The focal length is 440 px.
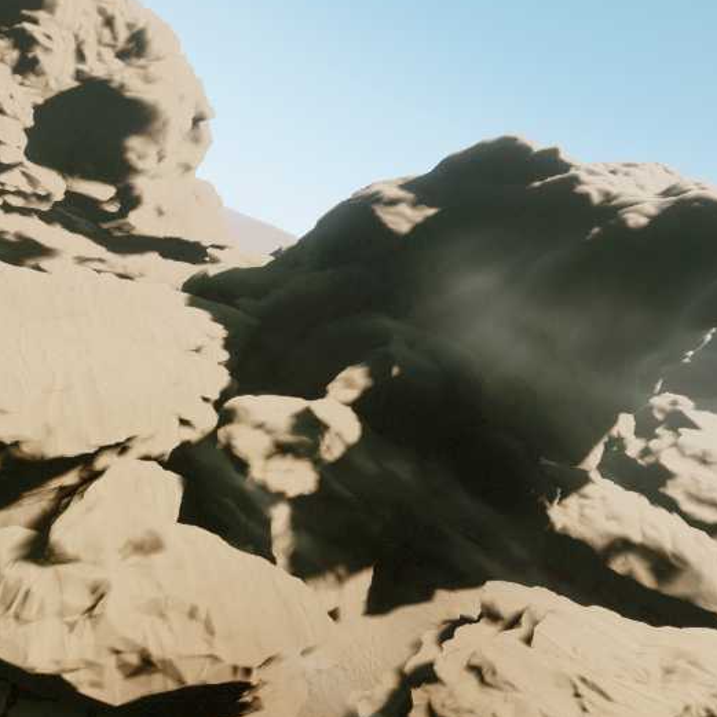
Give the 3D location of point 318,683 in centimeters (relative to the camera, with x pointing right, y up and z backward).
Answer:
(-199, -1660, -2249)

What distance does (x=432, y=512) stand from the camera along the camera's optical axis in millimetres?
30421

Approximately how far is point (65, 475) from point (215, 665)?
13750 millimetres

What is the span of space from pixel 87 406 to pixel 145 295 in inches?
658

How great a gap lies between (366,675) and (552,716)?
9799 mm

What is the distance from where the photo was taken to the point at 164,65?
2792 inches

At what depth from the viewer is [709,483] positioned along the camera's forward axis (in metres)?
37.9

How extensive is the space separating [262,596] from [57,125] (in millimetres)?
79473

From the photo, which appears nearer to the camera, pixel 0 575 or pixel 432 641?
pixel 0 575

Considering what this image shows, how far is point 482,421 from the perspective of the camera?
37061mm

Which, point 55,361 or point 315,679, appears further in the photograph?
point 55,361

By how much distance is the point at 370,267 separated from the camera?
4772 centimetres

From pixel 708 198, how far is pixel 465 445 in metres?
28.8

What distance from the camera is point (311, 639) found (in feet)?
75.0

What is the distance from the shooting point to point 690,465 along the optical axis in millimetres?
39894

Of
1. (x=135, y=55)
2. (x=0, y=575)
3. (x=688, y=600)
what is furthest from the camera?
(x=135, y=55)

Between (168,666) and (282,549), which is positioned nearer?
(168,666)

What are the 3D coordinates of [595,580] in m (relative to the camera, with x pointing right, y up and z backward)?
(18.71, -17.46, -34.02)

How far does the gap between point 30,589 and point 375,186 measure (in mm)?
47815

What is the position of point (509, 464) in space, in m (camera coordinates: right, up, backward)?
(11.06, -7.71, -31.61)

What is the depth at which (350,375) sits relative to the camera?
3450 cm

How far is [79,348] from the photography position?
102 ft

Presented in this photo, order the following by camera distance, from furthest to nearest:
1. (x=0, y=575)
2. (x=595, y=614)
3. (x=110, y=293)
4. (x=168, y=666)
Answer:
(x=110, y=293), (x=595, y=614), (x=0, y=575), (x=168, y=666)
